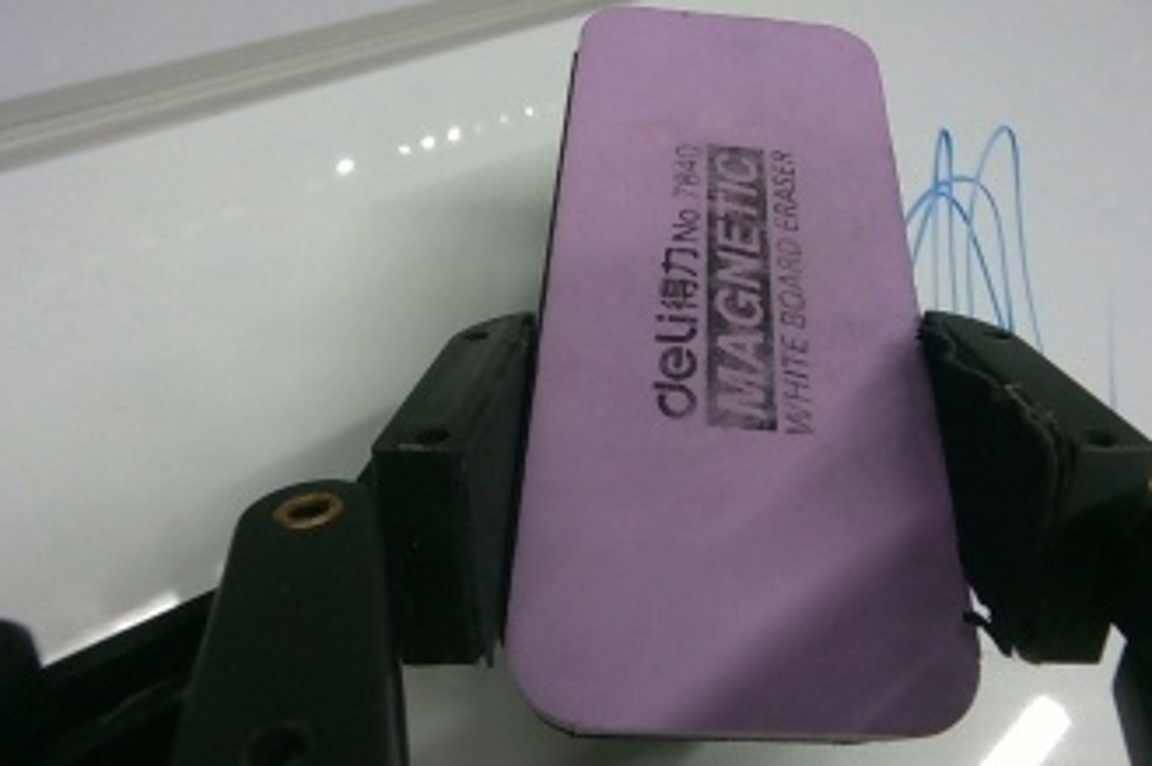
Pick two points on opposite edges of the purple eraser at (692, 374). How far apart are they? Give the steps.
Physical size ≈ 4.6 cm
Edges: (539, 371), (927, 379)
Size in pixels = √((927 - 539)² + (379 - 371)²) = 388 px
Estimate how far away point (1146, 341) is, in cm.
19.3
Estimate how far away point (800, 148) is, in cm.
10.4
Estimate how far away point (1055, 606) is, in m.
0.07
